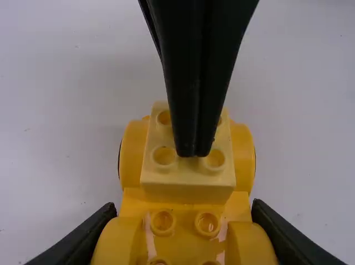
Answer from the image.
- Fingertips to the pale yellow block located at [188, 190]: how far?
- 2.3 cm
